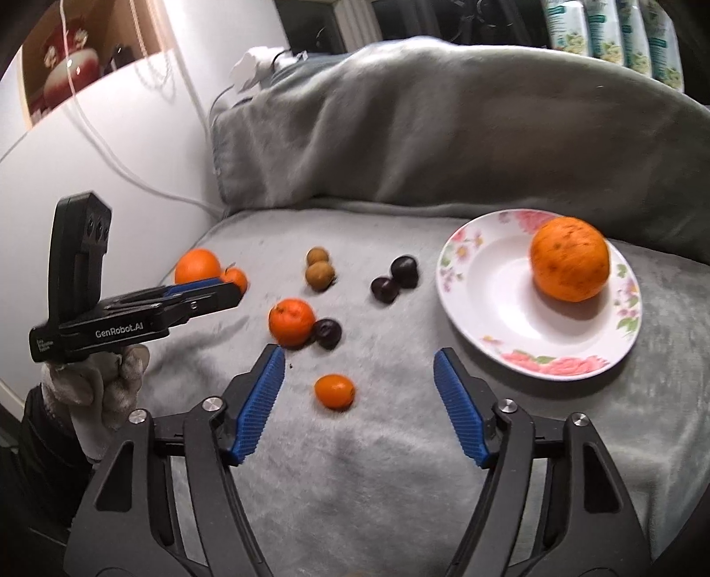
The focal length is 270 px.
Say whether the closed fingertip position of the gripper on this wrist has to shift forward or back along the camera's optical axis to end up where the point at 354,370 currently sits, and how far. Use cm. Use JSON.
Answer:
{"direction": "forward", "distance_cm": 6.6}

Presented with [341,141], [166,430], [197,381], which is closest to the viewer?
[166,430]

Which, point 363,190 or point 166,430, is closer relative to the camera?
point 166,430

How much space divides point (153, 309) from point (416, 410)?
171 mm

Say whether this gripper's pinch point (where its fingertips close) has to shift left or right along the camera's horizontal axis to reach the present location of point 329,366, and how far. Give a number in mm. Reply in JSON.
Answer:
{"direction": "left", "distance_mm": 22}

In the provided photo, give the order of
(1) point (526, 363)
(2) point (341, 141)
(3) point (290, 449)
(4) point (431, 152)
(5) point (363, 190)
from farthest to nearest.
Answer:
(5) point (363, 190)
(2) point (341, 141)
(4) point (431, 152)
(3) point (290, 449)
(1) point (526, 363)

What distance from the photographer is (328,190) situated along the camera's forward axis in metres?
0.38

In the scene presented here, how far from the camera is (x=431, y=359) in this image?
0.605 feet

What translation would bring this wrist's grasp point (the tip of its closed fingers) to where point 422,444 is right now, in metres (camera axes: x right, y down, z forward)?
(0.039, 0.062, 0.011)

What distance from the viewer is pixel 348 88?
251mm

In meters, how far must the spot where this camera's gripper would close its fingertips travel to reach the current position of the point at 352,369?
0.07

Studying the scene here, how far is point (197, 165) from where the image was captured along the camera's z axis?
16.56 inches

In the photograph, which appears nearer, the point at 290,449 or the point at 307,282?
the point at 290,449

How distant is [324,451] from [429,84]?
1.056ft

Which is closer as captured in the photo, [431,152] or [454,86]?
[454,86]

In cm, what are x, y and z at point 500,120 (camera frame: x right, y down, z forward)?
(13.6, -15.2, 20.0)

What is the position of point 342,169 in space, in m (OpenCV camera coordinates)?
(-0.019, -0.145, 0.338)

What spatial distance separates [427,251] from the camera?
26.8cm

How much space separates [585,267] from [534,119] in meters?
0.15

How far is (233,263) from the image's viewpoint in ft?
1.17

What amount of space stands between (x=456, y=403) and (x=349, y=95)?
30.5 centimetres

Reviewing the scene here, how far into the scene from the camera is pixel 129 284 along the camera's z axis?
1.136 feet

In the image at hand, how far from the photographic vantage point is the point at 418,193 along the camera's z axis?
31.6 centimetres

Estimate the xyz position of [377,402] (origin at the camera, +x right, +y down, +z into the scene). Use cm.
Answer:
(1.4, 8.2, 17.1)

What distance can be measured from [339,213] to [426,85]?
0.684ft

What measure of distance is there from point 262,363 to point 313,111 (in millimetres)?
300

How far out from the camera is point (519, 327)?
177 mm
